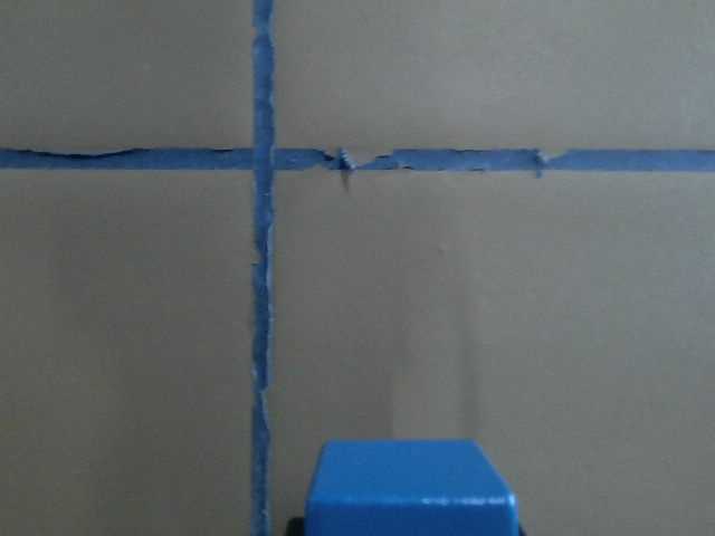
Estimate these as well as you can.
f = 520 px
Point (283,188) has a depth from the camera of 23.5cm.
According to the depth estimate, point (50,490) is 22.7cm from the camera.
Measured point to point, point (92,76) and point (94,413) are 15.3cm apart.
